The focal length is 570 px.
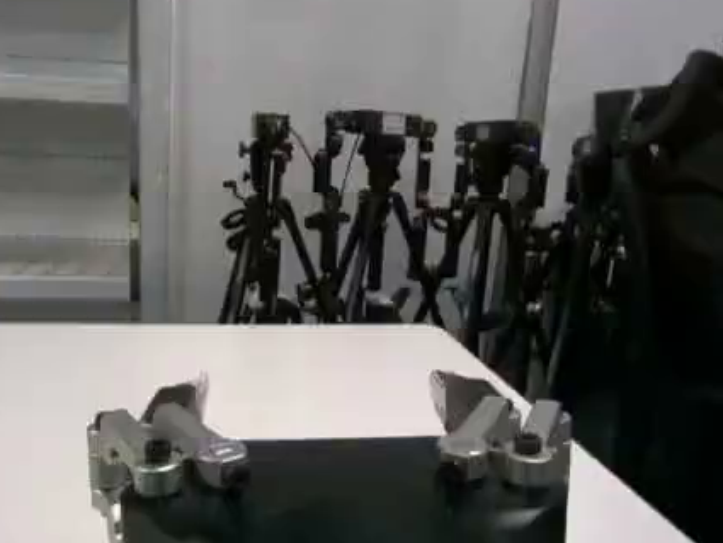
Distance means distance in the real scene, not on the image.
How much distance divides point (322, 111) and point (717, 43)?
130.4 cm

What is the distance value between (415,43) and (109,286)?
1.14m

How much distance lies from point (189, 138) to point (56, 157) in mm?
354

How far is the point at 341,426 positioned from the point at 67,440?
7.92 inches

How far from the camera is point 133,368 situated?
510 mm

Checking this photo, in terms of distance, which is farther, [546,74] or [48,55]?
[546,74]

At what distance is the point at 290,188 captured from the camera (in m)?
1.60

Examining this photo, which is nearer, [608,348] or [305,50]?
[608,348]

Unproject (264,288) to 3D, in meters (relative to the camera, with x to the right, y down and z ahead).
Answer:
(-0.195, 0.034, 1.112)

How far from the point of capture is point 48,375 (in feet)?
1.56

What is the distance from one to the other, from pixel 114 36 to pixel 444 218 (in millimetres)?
932

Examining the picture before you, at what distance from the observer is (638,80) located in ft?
6.08

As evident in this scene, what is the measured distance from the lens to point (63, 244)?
1.27 meters

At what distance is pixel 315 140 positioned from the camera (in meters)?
1.63

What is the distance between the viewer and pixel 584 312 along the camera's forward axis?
1351 mm

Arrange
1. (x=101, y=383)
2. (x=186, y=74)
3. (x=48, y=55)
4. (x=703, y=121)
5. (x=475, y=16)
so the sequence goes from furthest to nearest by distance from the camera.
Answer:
(x=475, y=16) > (x=186, y=74) > (x=48, y=55) > (x=703, y=121) > (x=101, y=383)

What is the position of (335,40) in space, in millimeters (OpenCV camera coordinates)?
(-75, -654, 1593)

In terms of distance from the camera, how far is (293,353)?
0.58 meters

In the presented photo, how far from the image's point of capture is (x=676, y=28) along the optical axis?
185.0 cm

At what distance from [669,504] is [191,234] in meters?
1.25

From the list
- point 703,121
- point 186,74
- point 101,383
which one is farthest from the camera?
point 186,74

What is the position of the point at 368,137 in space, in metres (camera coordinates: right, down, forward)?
(0.012, -0.298, 1.257)

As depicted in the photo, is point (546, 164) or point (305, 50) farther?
point (546, 164)
